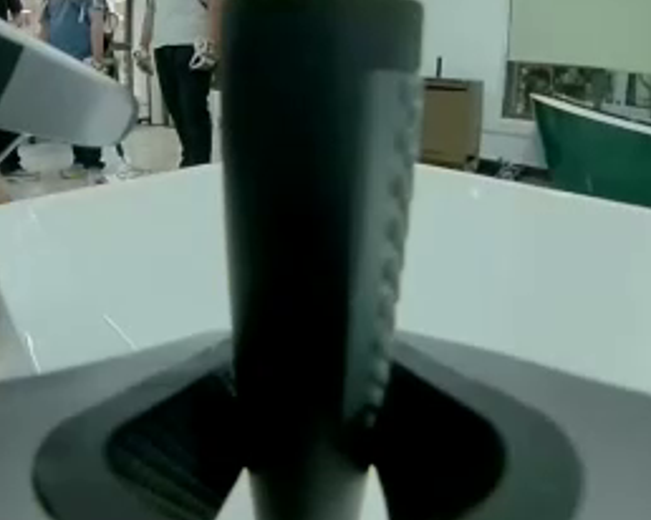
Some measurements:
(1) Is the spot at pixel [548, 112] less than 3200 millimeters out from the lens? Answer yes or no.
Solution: yes
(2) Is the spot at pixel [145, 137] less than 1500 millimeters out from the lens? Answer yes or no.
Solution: no
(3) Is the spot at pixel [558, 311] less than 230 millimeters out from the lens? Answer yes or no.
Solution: no
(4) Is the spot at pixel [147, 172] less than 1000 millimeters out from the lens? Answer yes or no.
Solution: no
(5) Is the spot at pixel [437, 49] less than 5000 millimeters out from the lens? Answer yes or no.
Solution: yes
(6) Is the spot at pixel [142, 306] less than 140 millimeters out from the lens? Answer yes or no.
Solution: no
